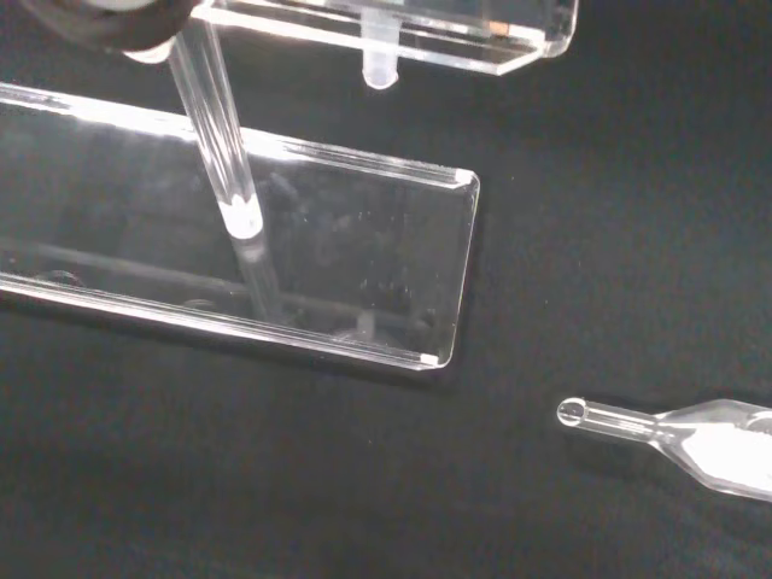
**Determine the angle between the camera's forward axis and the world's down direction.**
23°

